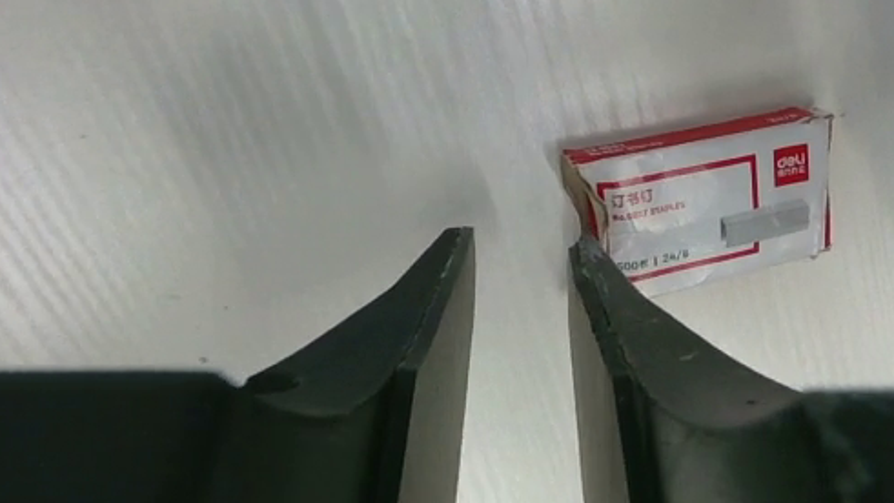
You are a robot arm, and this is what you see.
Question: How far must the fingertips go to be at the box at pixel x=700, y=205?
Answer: ~5.5 centimetres.

